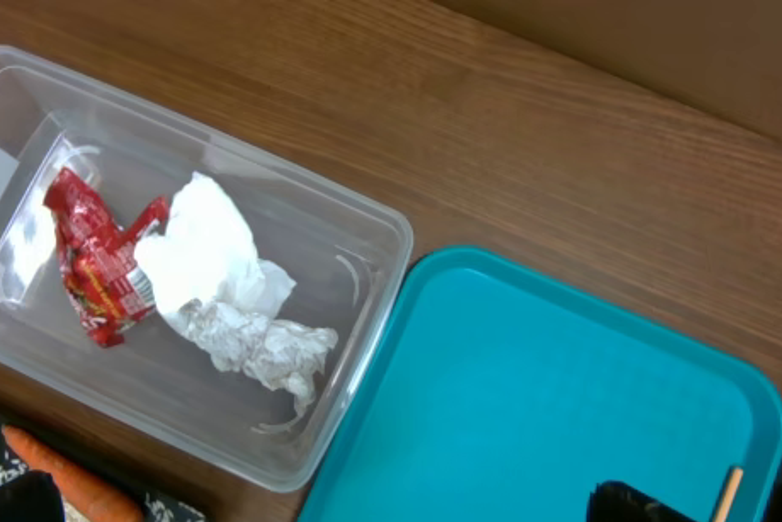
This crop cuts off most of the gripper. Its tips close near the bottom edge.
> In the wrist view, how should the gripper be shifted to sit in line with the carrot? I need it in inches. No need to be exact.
6 inches to the left; 9 inches down
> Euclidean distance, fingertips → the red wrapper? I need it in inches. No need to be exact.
14 inches
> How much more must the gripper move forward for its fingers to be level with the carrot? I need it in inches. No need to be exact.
9 inches
